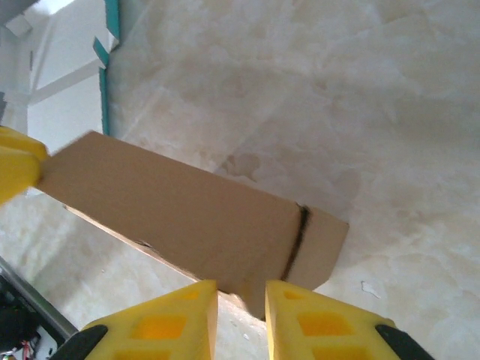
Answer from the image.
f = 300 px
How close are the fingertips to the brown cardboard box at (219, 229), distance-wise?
About 38 millimetres.
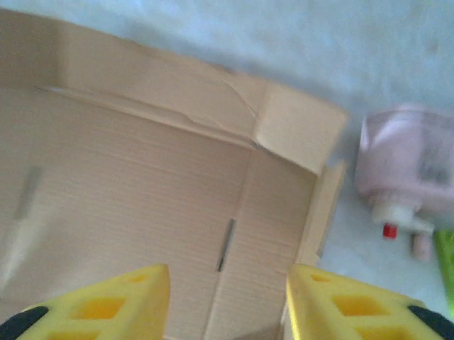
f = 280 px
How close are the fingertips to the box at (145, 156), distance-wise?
About 164 millimetres.
